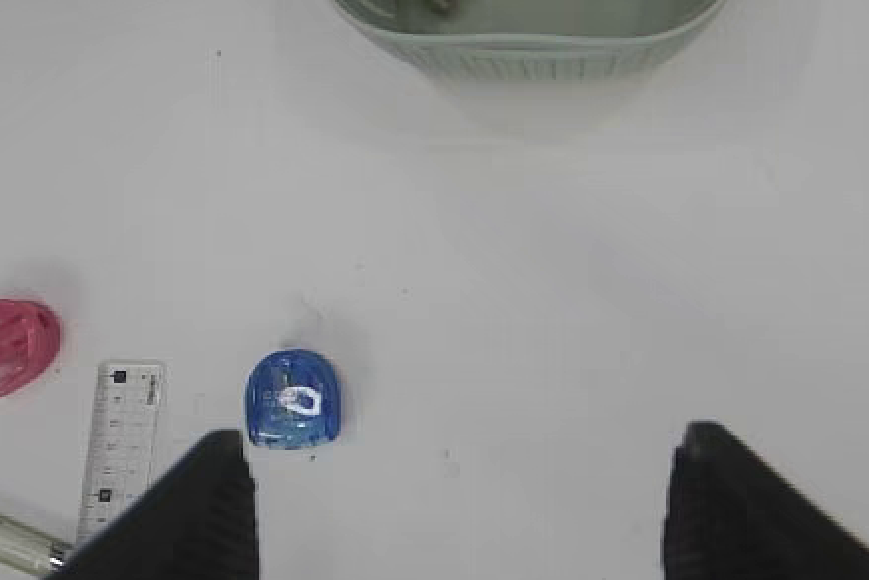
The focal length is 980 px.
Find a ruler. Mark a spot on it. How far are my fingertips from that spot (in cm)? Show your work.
Where the fingertips would meet: at (455, 454), depth ≈ 12.1 cm
Ruler: at (130, 385), depth ≈ 42.5 cm
Ahead = object depth - fingertip depth = 42.5 - 12.1 = 30.4 cm
Right of the fingertips ≈ -14.3 cm
Down from the fingertips ≈ 3.4 cm
Distance = √(ahead² + right² + down²) = √(30.4² + (-14.3)² + 3.4²) = 33.8 cm
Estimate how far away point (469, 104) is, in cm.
42.0
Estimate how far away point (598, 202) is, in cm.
40.9
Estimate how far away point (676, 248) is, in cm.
40.4
